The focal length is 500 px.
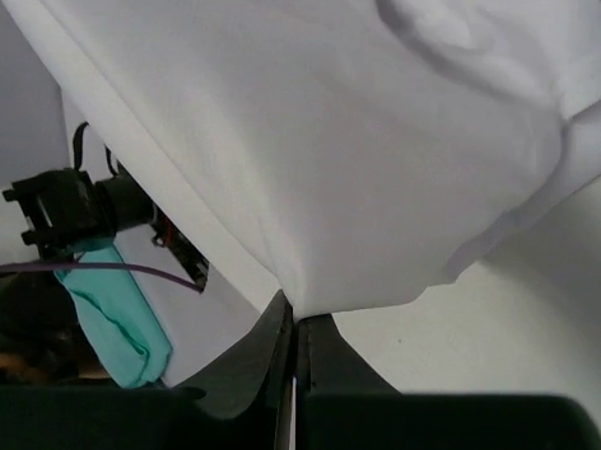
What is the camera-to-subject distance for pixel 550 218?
0.238m

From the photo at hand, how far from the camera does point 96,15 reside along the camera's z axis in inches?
6.51

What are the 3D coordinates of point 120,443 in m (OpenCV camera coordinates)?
(-0.011, 0.014, 0.031)

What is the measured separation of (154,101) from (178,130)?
0.043ft

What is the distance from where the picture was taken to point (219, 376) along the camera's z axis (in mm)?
81

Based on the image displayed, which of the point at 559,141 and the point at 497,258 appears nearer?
the point at 559,141

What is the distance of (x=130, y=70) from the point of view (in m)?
0.161

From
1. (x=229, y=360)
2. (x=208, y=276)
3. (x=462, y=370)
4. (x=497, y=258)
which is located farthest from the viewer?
(x=208, y=276)

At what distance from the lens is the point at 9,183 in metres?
0.822

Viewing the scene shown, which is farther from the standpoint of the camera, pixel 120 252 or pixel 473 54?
pixel 120 252

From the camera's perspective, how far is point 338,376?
80 millimetres

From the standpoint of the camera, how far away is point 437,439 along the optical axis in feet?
0.101

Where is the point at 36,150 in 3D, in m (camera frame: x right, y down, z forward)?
(-0.421, -0.118, 0.816)

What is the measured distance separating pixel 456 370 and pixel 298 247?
0.226 metres

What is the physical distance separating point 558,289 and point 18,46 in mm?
746

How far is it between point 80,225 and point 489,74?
0.438m

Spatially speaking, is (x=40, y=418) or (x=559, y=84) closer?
(x=40, y=418)

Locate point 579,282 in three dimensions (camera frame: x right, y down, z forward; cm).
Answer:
(13.7, 2.8, 23.6)

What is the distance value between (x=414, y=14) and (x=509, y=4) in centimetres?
4.1

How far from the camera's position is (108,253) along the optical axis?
2.632 feet

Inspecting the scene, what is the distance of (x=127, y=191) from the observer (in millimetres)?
562

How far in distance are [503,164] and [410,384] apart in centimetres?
21.7

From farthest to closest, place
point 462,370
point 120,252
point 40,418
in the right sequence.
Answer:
1. point 120,252
2. point 462,370
3. point 40,418
